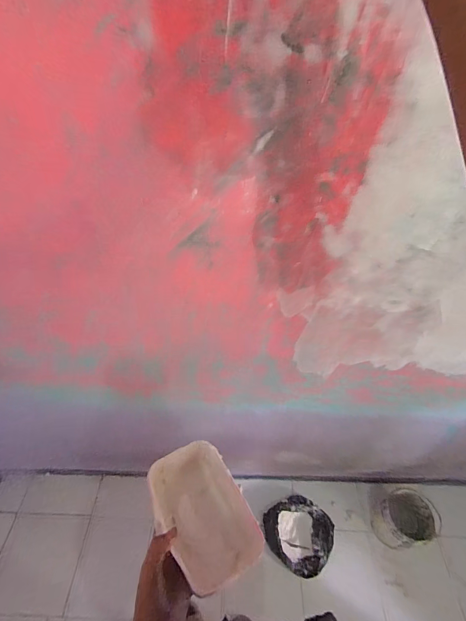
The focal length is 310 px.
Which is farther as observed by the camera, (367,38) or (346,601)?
(346,601)

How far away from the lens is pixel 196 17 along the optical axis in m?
0.334

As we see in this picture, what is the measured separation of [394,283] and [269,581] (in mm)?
1288

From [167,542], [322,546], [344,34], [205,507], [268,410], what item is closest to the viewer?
[344,34]

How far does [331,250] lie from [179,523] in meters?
0.517

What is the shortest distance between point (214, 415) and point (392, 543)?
104.9cm

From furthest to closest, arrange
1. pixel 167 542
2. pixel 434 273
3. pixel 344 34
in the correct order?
pixel 434 273
pixel 167 542
pixel 344 34

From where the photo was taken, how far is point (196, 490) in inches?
21.19

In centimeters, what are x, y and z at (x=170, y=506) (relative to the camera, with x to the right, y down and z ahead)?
(-10.4, 32.3, 51.9)

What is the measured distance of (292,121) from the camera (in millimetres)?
403

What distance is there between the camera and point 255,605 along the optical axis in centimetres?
101.1

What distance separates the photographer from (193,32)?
34.3 cm

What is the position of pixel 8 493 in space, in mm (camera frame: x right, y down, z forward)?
(-969, 793, 1361)

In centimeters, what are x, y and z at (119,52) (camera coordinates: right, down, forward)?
(-12.9, -29.3, 35.7)

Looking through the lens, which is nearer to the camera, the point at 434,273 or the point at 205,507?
the point at 205,507

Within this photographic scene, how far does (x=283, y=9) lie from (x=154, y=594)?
2.305 feet

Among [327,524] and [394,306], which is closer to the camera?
[394,306]

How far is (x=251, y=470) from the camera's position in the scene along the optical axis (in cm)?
125.7

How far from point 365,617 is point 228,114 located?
191.1 centimetres

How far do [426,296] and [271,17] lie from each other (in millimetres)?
540

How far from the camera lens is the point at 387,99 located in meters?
0.383

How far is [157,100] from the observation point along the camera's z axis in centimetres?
39.0

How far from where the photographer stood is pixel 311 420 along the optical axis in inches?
44.98
